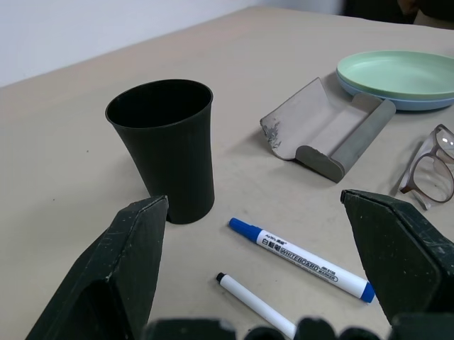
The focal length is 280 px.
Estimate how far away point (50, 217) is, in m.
0.28
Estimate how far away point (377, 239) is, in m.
0.08
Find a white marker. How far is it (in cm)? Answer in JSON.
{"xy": [287, 329], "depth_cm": 17.9}
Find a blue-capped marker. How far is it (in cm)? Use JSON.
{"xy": [347, 281], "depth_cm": 19.7}
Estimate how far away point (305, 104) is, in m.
0.36
